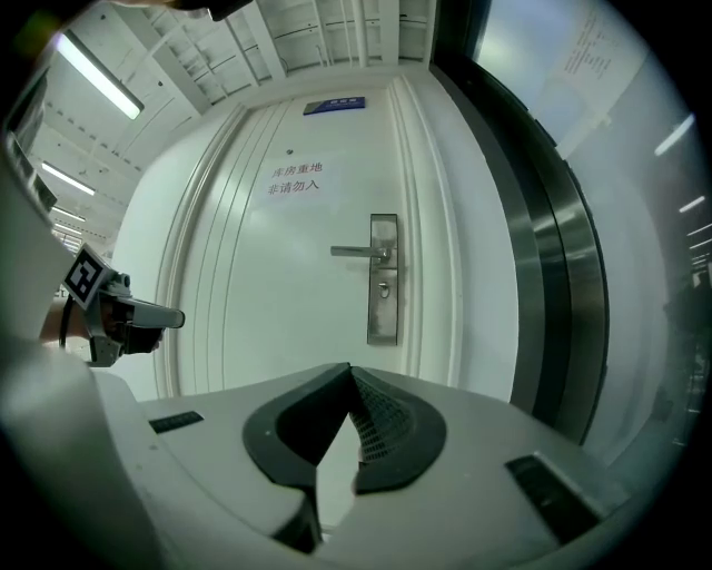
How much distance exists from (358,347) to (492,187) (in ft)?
2.030

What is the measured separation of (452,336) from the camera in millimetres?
317

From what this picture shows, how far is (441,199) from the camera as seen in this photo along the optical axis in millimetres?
377

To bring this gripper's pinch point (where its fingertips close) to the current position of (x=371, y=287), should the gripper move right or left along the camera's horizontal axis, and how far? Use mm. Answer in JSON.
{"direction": "right", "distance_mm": 45}

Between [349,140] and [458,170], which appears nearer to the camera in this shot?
[458,170]

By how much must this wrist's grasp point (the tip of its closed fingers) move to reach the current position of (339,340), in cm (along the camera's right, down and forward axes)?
(-3.1, 8.7, 28.7)

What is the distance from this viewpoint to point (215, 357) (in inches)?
16.34

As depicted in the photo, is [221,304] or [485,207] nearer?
[485,207]

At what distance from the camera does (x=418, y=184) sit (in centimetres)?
40.8

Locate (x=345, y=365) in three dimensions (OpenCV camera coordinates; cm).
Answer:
(-0.6, 5.3, 10.0)

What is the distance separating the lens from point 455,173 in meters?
0.411

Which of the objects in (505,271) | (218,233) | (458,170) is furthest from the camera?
(218,233)

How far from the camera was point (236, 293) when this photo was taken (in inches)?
17.52

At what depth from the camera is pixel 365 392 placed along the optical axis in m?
0.083

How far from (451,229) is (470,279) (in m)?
0.127

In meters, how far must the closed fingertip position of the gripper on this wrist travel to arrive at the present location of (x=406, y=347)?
0.295

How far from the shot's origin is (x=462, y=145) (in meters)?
0.435

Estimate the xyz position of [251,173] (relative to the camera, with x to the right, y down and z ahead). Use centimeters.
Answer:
(-41.1, -43.5, 53.5)

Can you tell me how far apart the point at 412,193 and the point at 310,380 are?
47.7 cm

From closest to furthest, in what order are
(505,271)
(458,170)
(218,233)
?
(505,271), (458,170), (218,233)

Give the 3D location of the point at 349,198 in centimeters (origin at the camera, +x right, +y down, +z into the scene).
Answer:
(-1.6, -24.7, 46.4)

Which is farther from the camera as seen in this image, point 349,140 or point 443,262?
point 349,140

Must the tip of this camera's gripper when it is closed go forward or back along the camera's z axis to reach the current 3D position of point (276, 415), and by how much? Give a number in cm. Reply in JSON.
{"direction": "back", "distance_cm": 5.7}

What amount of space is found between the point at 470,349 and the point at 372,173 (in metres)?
0.559

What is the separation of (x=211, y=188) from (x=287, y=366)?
0.806m

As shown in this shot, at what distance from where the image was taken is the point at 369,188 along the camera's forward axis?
18.28 inches

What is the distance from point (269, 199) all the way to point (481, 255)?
0.653 m
